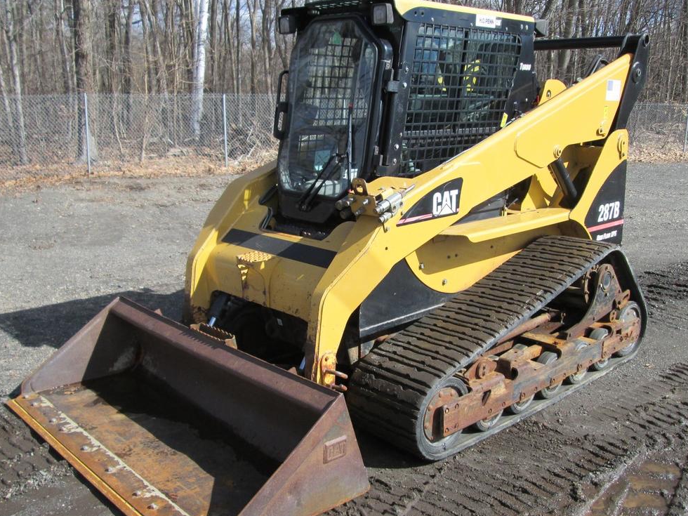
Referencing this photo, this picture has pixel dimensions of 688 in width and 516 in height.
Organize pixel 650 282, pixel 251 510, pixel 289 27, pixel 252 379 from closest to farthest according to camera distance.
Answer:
1. pixel 251 510
2. pixel 252 379
3. pixel 289 27
4. pixel 650 282

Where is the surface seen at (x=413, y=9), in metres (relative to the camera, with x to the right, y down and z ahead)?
(0.39, -1.39, 4.12)

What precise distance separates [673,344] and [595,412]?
65.8 inches

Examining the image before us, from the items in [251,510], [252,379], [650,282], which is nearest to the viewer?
[251,510]

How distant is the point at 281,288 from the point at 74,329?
2.60m

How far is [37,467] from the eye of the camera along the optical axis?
3676 mm

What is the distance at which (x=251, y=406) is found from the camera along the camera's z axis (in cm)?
374

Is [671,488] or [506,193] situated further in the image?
[506,193]

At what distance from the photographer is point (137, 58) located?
816 inches

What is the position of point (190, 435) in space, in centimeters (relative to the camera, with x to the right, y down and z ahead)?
(-83, 96, 389)

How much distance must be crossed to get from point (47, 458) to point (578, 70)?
849 inches

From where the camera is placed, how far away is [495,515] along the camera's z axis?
3.28 m

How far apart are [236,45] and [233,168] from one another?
15675 millimetres

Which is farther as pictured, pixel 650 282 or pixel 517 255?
pixel 650 282

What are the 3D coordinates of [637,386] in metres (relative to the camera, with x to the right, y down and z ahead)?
(1.99, 0.87, 4.91)

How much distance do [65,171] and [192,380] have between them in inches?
428

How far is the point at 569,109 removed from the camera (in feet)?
15.4

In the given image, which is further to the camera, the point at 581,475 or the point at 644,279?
the point at 644,279

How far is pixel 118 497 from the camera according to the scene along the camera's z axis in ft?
10.9

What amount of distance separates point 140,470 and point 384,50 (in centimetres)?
260

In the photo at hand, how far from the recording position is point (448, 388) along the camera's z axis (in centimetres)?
378

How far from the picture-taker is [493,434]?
4.12 metres

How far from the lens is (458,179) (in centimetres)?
406
